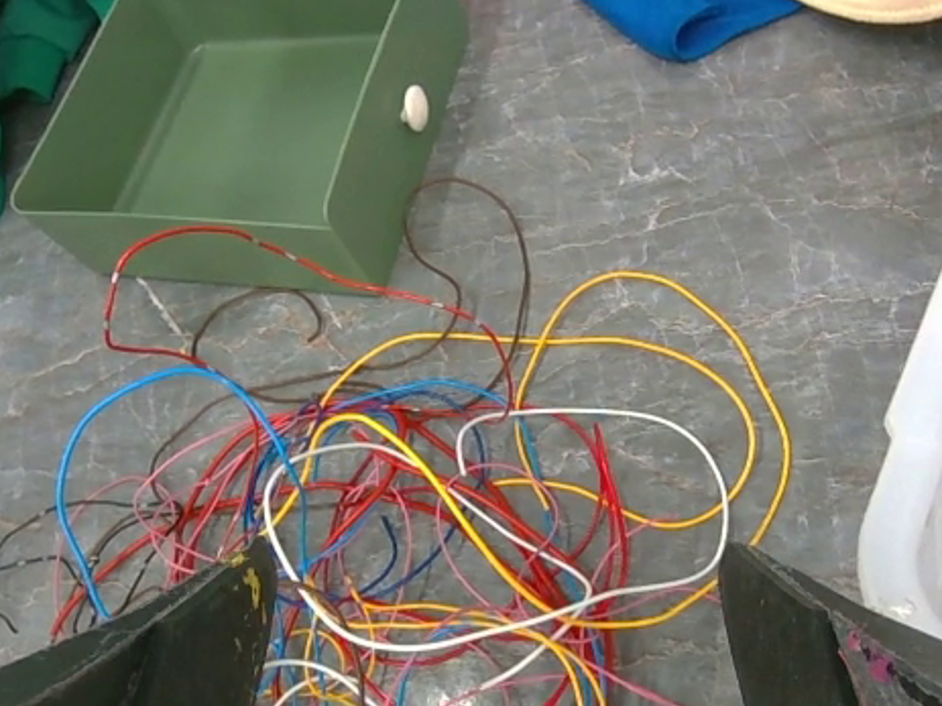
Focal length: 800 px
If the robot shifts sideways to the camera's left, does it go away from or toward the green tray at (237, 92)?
toward
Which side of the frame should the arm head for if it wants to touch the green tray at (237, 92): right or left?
left
